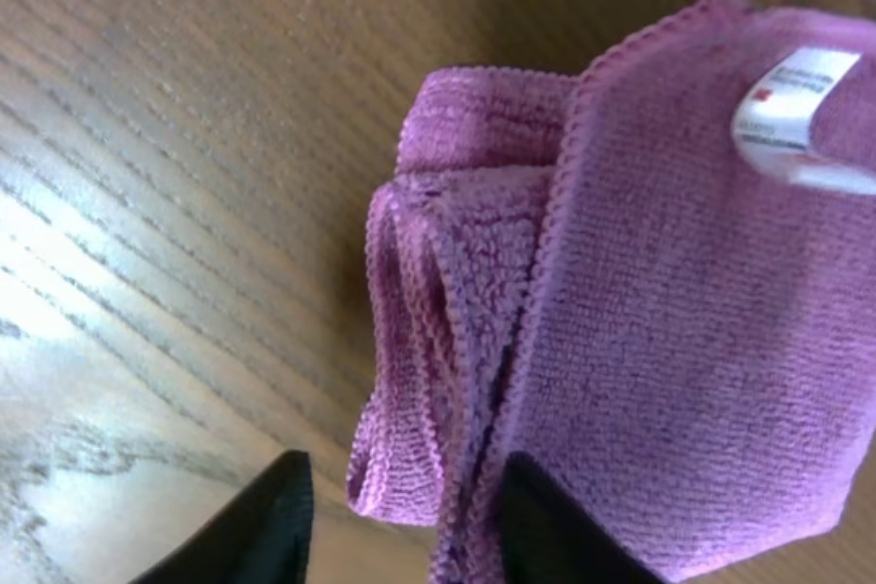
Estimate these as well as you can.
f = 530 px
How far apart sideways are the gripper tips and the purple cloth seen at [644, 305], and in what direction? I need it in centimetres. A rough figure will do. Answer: right by 5 centimetres
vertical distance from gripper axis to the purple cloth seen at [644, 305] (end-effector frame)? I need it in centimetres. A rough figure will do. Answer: up by 2 centimetres
